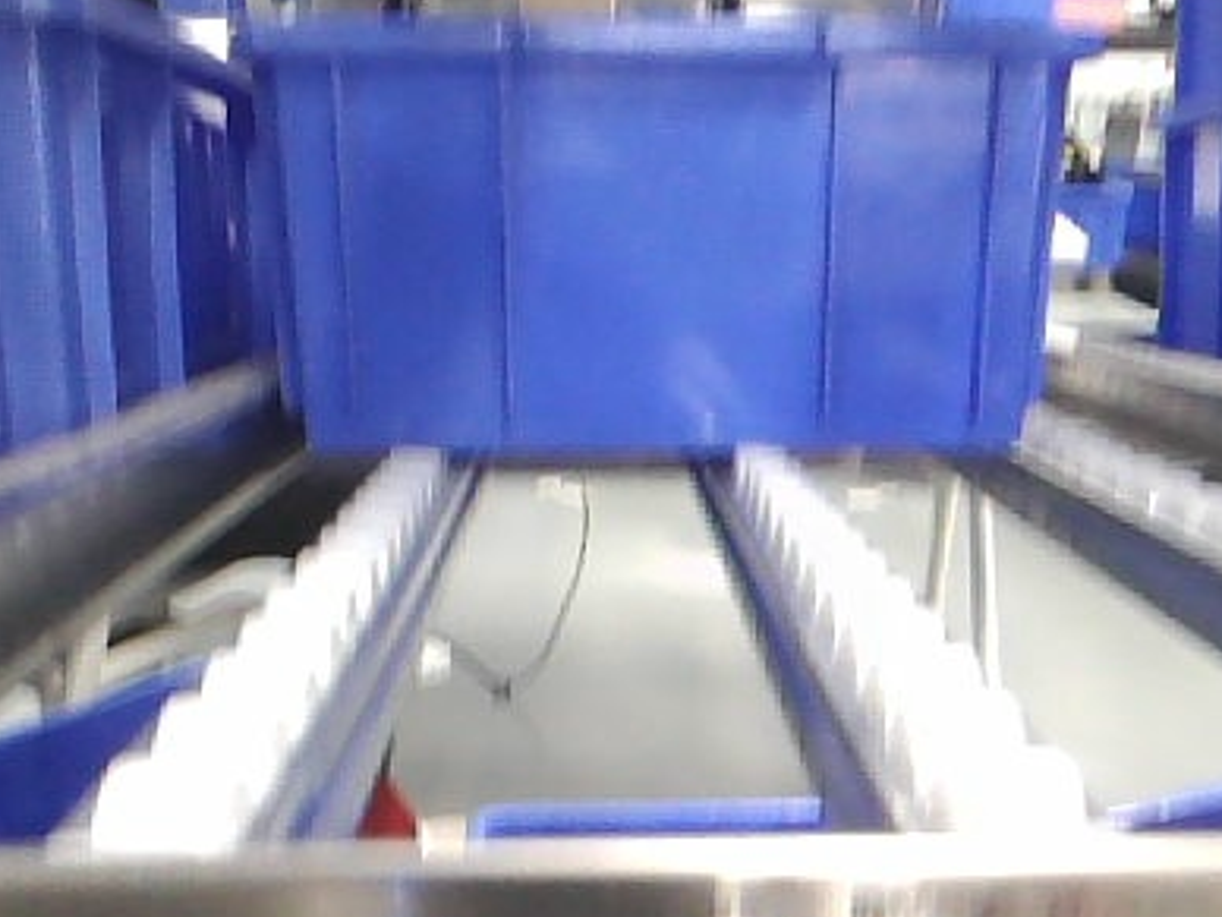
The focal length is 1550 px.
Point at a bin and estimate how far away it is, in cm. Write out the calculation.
Location: (577, 237)
Edges: (288, 237), (1047, 237)
Size in the image = 1047 - 288 = 759 px
Actual size: about 32.3 cm
Distance from the camera = focal length * actual size / size in the image = 1550 * 32.3 / 759 = 66.0 cm
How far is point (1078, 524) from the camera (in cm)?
62.1
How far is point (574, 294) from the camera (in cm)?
65.8
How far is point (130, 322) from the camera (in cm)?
65.2
